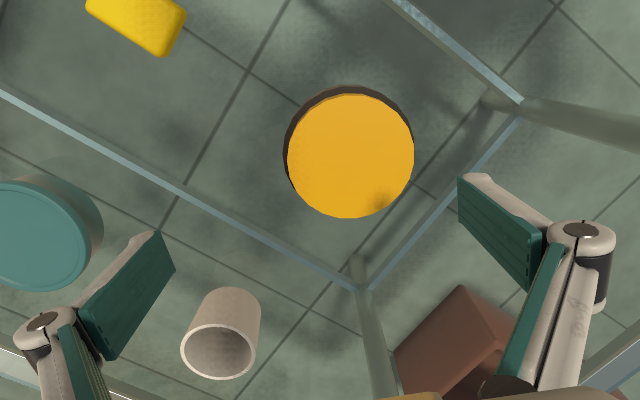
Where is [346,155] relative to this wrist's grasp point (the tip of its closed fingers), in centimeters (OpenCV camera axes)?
(2.6, -4.7, 9.9)

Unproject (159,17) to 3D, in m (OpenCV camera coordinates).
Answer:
(-0.115, -0.131, 0.249)

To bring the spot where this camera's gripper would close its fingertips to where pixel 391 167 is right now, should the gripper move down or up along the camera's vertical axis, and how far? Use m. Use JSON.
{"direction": "up", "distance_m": 0.038}

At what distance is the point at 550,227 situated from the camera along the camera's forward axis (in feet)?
0.360

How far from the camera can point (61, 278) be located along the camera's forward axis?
308 mm

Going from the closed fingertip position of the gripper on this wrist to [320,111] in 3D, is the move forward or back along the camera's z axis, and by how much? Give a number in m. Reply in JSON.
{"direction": "forward", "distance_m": 0.086}

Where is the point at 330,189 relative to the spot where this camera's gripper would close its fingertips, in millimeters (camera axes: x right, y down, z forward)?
(14, -21, 110)

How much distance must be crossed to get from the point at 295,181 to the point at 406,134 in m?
0.093

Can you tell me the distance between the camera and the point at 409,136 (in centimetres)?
26.6

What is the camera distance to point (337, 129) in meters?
0.263

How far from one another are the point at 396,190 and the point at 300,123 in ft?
0.309

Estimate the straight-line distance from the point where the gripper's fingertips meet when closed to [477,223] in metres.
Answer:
0.076

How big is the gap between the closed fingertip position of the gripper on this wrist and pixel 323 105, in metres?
0.117

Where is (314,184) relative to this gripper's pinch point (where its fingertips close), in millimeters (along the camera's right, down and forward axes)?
(1, -25, 108)

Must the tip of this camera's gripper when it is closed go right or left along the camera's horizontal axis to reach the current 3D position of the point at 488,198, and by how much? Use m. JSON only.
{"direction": "right", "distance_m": 0.071}

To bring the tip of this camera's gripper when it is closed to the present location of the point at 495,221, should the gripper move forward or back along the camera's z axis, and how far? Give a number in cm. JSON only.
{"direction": "back", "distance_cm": 3.9}

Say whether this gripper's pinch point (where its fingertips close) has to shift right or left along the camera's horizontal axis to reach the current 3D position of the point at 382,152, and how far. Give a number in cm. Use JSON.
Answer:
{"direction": "right", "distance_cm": 5.4}

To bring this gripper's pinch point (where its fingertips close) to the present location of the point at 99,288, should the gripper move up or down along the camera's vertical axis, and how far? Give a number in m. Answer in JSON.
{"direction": "down", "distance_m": 0.021}

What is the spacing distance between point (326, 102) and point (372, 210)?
0.314 ft

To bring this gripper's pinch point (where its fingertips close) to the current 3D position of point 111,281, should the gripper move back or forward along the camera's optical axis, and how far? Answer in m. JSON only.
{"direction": "back", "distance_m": 0.040}
